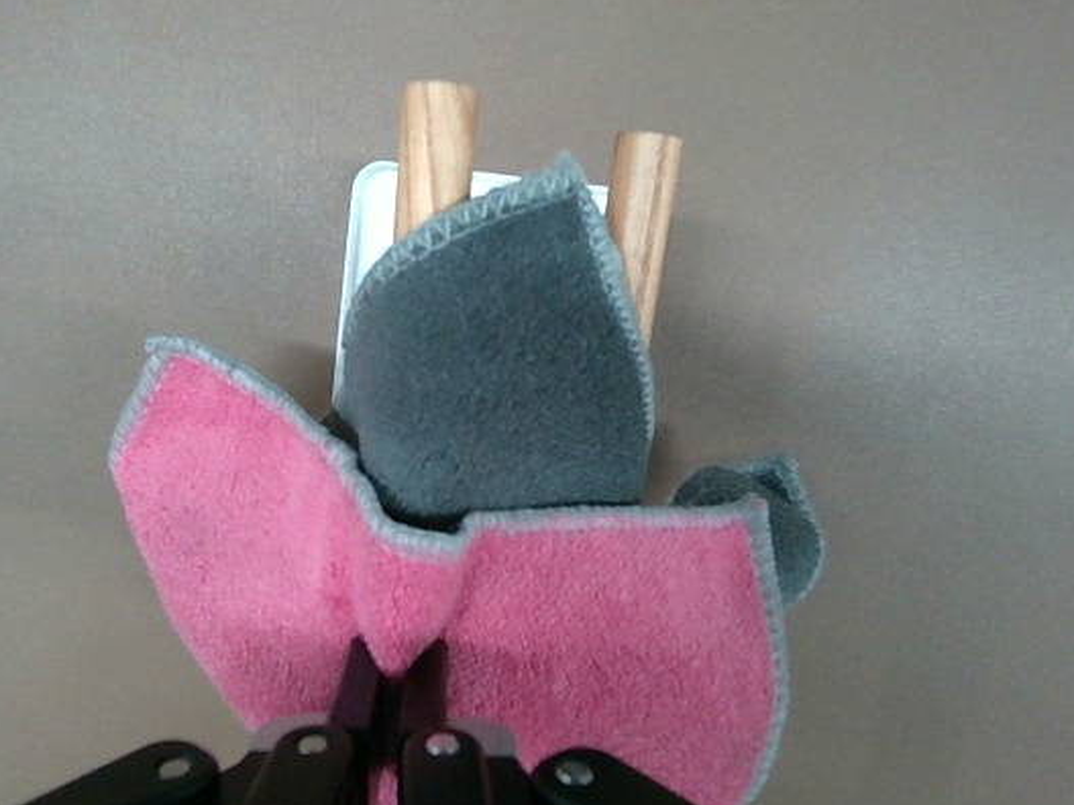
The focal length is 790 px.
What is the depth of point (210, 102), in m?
0.273
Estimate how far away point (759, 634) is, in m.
0.176
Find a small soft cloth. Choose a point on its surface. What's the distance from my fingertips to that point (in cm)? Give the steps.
Where the fingertips would meet: pixel (397, 714), depth ~ 16.4 cm
Small soft cloth: pixel (496, 386), depth ~ 15.8 cm
Ahead = object depth - fingertip depth = 15.8 - 16.4 = -0.6 cm
Right of the fingertips ~ 2.0 cm
Down from the fingertips ~ -6.8 cm
Total distance = sqrt(ahead**2 + right**2 + down**2) = sqrt((-0.6)**2 + 2.0**2 + (-6.8)**2) = 7.1 cm
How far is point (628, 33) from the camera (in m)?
0.267
